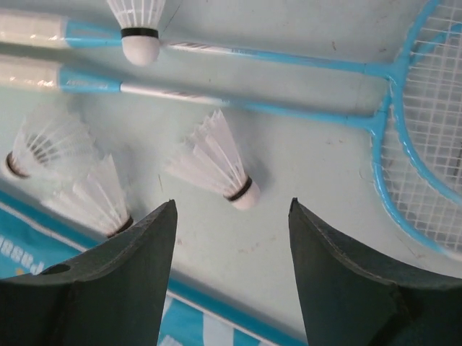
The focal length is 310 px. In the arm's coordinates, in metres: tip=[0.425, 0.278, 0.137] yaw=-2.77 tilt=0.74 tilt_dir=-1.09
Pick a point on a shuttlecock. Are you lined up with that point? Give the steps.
Shuttlecock: pixel (216, 163)
Where the gripper would land if lowered vertically: (244, 176)
Gap right in the image: about -0.019 m
Gap up in the image: about 0.012 m
Image right, in the arm's axes = (cos(yaw), sin(yaw)) = (cos(-2.77), sin(-2.77)) = (-0.932, -0.363)
Image up, in the arm's axes = (-sin(yaw), cos(yaw)) = (0.363, -0.932)
Move = gap right * image right + gap up * image up = -0.019 * (-0.932, -0.363) + 0.012 * (0.363, -0.932) = (0.022, -0.004) m
Target = tip + move = (0.425, 0.278) + (0.022, -0.004) = (0.447, 0.274) m
Distance to move = sqrt(0.022^2 + (-0.004)^2) = 0.022 m
Lined up (within 0.02 m)? 0.022 >= 0.02, so no
